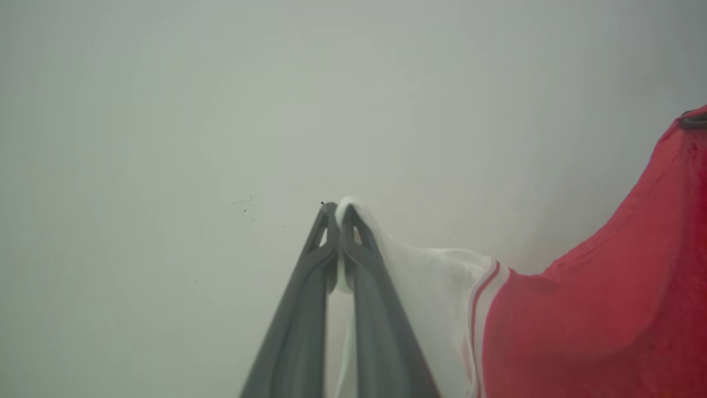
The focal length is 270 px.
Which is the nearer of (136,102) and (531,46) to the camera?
(136,102)

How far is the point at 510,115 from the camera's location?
0.362 meters

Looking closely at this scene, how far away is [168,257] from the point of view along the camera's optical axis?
0.302 metres

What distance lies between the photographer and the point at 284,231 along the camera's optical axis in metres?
0.322

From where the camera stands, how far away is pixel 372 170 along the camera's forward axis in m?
0.338

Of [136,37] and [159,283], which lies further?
[136,37]

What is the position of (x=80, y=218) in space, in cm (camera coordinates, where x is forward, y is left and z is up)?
(30.5, 32.5, -3.3)

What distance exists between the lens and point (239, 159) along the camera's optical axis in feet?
1.000

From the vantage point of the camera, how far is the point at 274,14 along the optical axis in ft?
1.082

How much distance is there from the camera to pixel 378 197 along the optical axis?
318 millimetres

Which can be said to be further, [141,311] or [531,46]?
[531,46]

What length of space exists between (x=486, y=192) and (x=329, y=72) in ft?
0.846

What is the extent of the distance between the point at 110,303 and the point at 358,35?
445 mm

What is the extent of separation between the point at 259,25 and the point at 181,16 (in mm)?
102

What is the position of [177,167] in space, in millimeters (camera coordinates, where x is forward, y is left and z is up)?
(299, 198, 26)

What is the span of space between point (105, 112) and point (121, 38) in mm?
102

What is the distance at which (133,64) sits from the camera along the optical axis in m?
0.323

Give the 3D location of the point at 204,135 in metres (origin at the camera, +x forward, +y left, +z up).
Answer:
(0.301, 0.169, 0.062)

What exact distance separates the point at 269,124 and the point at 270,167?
1.98 inches

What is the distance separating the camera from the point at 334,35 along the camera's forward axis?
342 millimetres

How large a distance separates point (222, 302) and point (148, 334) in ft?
0.289
